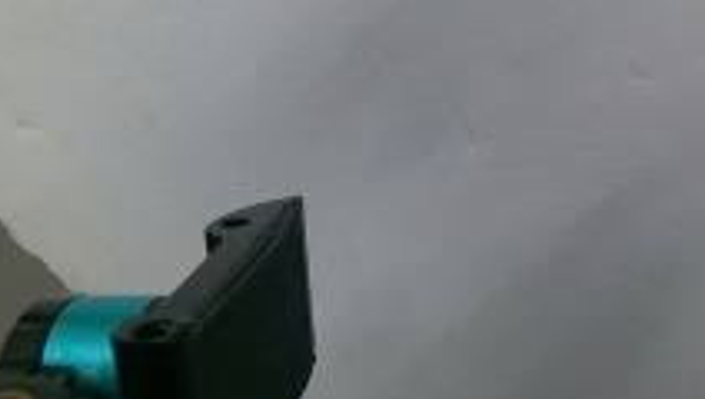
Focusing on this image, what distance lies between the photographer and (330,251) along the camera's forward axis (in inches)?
6.70

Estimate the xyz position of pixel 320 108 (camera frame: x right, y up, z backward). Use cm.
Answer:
(-0.6, 2.0, -16.5)

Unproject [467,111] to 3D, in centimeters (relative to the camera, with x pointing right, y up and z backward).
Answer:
(2.5, 1.9, -15.5)

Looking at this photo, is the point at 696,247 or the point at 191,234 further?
the point at 191,234

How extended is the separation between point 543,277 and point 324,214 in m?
0.052

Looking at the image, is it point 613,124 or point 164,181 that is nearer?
point 613,124

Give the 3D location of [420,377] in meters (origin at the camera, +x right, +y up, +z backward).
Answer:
(0.016, -0.042, -0.169)

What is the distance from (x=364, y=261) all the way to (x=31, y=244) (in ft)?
0.270

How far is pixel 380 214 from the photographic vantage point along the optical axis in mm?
165

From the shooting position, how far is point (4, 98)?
0.188 meters

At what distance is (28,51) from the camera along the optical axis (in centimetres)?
18.4

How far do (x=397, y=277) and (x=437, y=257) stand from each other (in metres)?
0.011

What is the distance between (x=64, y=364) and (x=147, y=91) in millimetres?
104

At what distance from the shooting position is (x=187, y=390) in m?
0.072

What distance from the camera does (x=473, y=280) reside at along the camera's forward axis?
16.1cm

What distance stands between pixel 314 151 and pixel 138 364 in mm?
100

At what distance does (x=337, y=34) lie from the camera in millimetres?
161

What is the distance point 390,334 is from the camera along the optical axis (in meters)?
0.169

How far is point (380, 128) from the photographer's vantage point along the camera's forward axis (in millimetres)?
161

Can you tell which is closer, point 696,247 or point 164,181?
point 696,247

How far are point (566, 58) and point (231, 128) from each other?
0.254 feet
